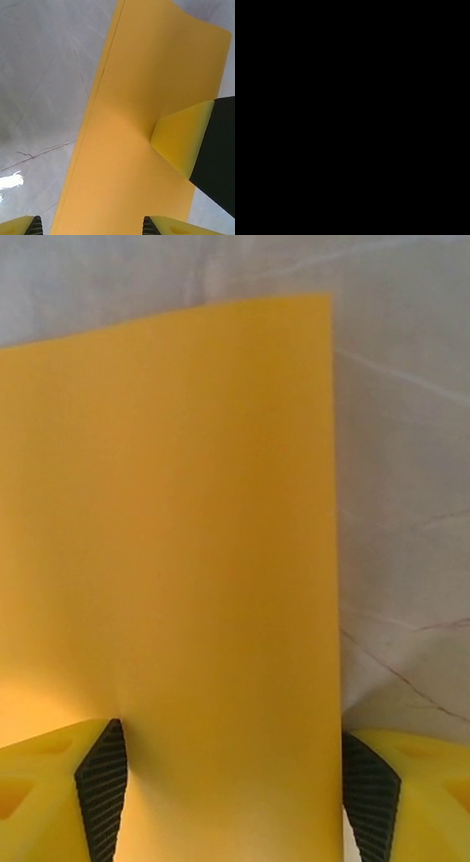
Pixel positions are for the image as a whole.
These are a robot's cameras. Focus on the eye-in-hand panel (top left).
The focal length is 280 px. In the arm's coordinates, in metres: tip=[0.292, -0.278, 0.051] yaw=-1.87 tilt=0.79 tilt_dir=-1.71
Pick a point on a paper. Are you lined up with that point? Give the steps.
Paper: at (150, 94)
Going straight down, the gripper lands at: (34, 191)
Offset right in the image ~ 0.075 m
Offset up in the image ~ 0.028 m
Image right, in the arm's axes = (cos(yaw), sin(yaw)) = (cos(-1.87), sin(-1.87)) = (-0.295, -0.956)
Image up, in the arm's axes = (-sin(yaw), cos(yaw)) = (0.956, -0.295)
Move = offset right * image right + offset up * image up = 0.075 * (-0.295, -0.956) + 0.028 * (0.956, -0.295) = (0.005, -0.080) m
New position = tip + move = (0.292, -0.278) + (0.005, -0.080) = (0.297, -0.358) m
Distance to move = sqrt(0.005**2 + (-0.080)**2) = 0.080 m
Lined up (within 0.02 m)? 0.080 >= 0.02, so no
